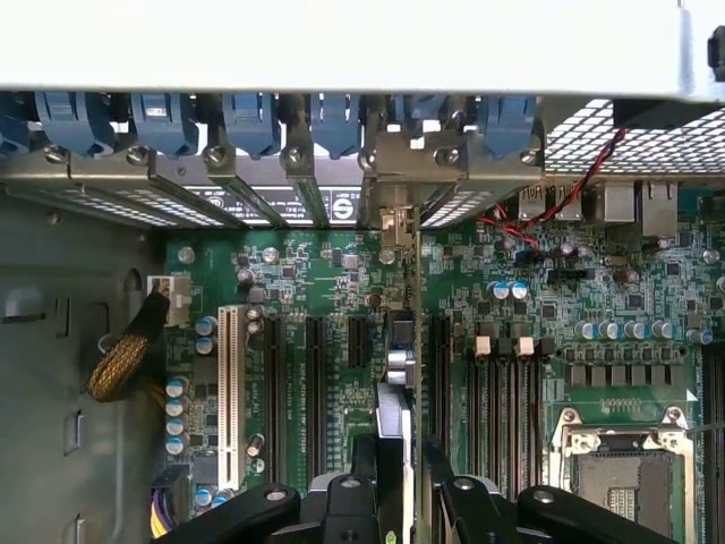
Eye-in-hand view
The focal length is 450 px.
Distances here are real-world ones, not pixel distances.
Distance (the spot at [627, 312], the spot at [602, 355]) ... 2.6 cm.
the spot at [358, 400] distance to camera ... 22.5 cm.
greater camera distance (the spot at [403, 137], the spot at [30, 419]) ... The spot at [30, 419].
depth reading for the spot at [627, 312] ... 23.0 cm.
